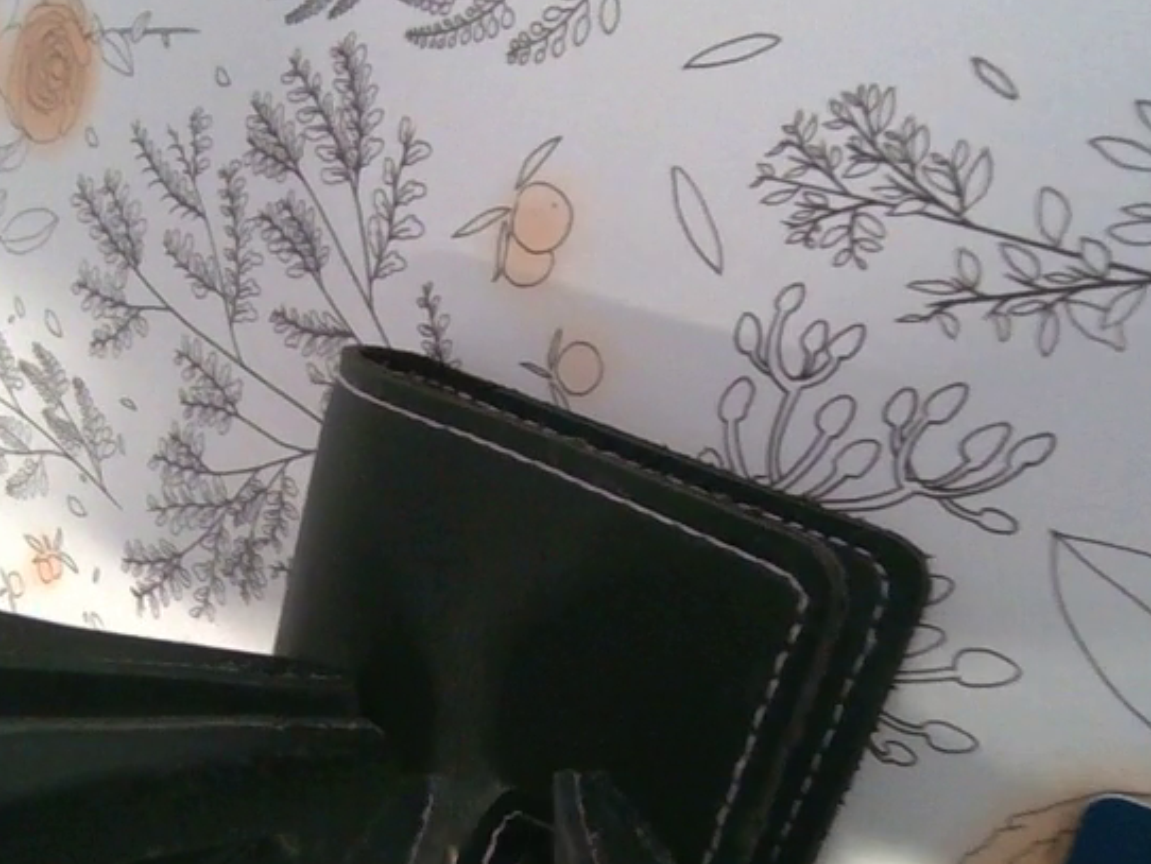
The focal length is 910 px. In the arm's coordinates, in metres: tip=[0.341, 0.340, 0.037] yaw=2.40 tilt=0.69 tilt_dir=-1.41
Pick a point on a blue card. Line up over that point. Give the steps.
Blue card: at (1141, 850)
Where the gripper would land: (631, 752)
Gap right in the picture ≈ 0.053 m
Gap up in the picture ≈ 0.000 m
Picture right, in the arm's axes = (cos(yaw), sin(yaw)) = (cos(2.40), sin(2.40)) = (-0.737, 0.675)
Picture up, in the arm's axes = (-sin(yaw), cos(yaw)) = (-0.675, -0.737)
Move = gap right × picture right + gap up × picture up = 0.053 × (-0.737, 0.675) + 0.000 × (-0.675, -0.737) = (-0.039, 0.036) m
Target = tip + move = (0.341, 0.340) + (-0.039, 0.036) = (0.302, 0.376) m
Distance to move = √((-0.039)² + 0.036²) = 0.053 m
Lined up already (within 0.02 m)? 0.053 ≥ 0.02, so no
